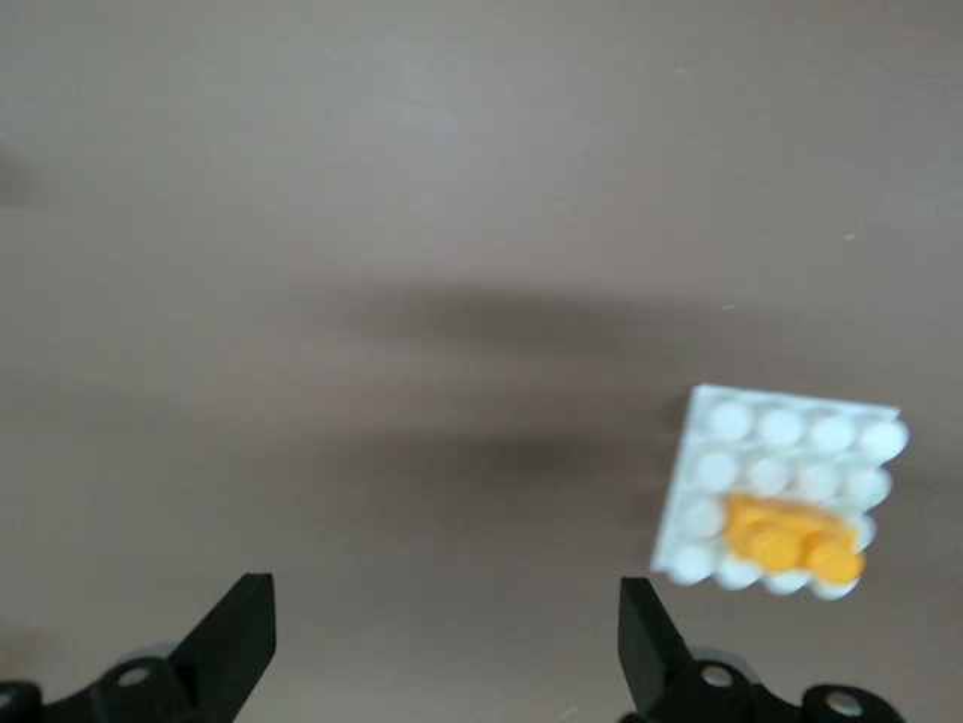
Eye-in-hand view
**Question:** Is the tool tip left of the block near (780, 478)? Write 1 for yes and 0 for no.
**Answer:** 1

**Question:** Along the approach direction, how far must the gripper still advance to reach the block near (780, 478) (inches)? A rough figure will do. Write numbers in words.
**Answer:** seven inches

